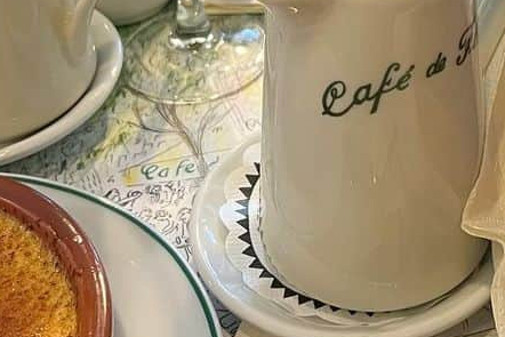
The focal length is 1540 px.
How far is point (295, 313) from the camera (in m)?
0.403
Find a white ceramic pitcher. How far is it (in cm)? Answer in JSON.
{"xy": [378, 102], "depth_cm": 37.4}
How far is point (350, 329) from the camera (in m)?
0.399
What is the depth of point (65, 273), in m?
0.377
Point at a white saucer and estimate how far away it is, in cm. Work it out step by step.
Position in the image: (282, 302)
Edges: (190, 225), (437, 333)
Span in the image = sqrt((437 - 190)**2 + (333 - 225)**2) = 270 px
True span ~ 7.1 cm
Distance = focal length * true span / span in the image = 1540 * 7.1 / 270 = 40.5 cm
